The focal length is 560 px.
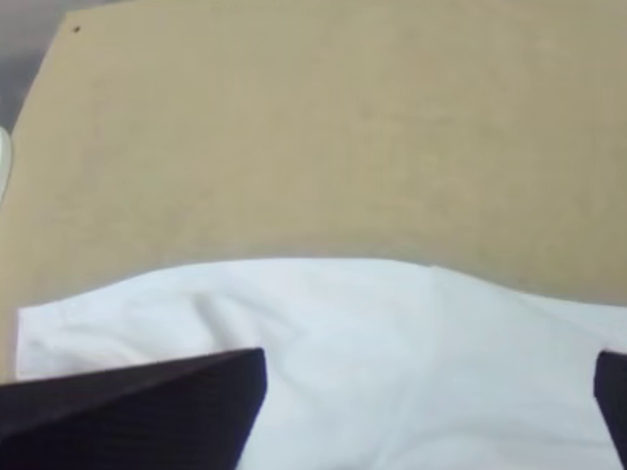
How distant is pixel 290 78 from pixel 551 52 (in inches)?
7.14

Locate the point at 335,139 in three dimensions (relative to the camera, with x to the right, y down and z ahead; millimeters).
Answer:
(13, -58, 339)

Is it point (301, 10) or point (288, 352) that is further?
point (301, 10)

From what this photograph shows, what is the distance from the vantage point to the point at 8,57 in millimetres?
677

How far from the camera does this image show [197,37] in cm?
40.0

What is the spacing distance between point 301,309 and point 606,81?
0.251 m

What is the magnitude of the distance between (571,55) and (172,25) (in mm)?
303

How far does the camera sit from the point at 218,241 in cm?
32.1

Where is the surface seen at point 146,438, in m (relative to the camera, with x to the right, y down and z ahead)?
(-0.024, 0.027, 0.071)

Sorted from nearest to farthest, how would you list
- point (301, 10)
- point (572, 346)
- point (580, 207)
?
point (572, 346) < point (580, 207) < point (301, 10)

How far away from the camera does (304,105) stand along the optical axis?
35.4 centimetres

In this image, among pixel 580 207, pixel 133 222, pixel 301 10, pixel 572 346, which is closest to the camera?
pixel 572 346

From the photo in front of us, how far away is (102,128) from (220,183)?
113mm

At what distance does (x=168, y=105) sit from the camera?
1.226 feet

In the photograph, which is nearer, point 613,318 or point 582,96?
point 613,318

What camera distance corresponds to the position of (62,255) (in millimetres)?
336

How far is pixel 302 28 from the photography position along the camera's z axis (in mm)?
386

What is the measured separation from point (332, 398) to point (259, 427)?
3.6 centimetres

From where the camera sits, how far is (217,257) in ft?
1.038

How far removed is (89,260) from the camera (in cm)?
33.1

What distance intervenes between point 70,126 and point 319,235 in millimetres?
215

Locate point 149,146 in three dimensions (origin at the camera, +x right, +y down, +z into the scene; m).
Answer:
(-0.112, -0.058, 0.361)

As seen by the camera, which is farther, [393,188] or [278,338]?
[393,188]
